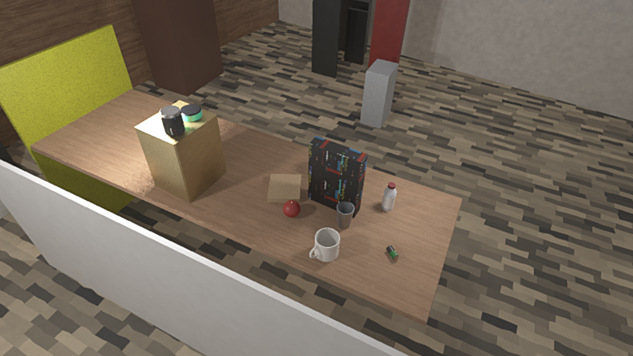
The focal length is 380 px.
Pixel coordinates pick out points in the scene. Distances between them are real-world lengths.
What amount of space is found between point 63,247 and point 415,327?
1.783m

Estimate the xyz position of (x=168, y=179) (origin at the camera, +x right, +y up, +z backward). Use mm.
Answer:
(-613, -5, -1574)

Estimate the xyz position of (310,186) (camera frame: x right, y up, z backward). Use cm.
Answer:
(-2.5, -3.6, -158.0)

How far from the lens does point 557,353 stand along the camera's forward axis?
1893 millimetres

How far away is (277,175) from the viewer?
5.593 feet

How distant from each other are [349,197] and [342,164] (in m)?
0.161

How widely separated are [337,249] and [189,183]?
2.154 ft

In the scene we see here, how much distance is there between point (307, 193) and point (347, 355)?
0.712 meters

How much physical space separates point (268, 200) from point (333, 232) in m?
0.346

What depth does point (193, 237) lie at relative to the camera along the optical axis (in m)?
2.365

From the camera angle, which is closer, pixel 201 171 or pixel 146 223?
pixel 201 171

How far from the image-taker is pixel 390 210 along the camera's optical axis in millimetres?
1590

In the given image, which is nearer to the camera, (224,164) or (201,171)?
(201,171)

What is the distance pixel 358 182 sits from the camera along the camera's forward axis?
1.425 metres

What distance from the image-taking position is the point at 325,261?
1.398 metres

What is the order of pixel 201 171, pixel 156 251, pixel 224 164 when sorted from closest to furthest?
1. pixel 156 251
2. pixel 201 171
3. pixel 224 164

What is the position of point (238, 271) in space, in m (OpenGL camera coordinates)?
(-0.446, -0.536, -2.197)

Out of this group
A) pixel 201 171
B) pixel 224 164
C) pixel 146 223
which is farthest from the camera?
pixel 146 223

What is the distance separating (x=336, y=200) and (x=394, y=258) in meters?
0.326

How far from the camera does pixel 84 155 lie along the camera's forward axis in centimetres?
181.0

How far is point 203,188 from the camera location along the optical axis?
5.373 feet

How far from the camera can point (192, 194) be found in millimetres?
1586

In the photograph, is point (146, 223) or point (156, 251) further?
point (146, 223)
